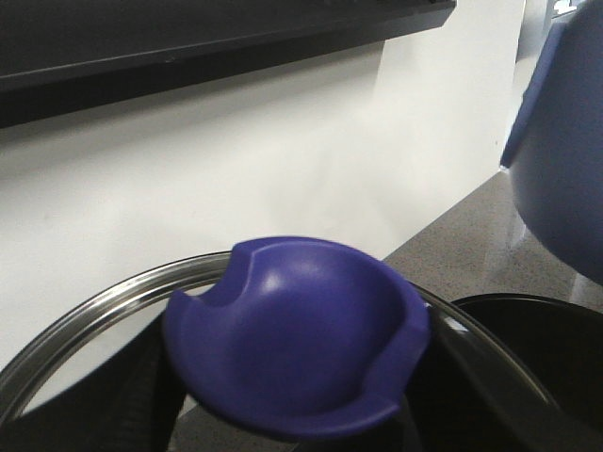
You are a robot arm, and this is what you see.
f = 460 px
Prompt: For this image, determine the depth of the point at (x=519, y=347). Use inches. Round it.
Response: 14 inches

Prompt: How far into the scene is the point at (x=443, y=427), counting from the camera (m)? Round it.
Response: 0.10 metres

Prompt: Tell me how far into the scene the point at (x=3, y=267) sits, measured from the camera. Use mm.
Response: 284 millimetres

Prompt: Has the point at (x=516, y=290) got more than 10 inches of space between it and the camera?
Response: Yes

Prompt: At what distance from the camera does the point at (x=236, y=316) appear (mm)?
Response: 104 millimetres

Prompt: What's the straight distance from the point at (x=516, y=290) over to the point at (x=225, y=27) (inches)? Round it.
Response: 18 inches

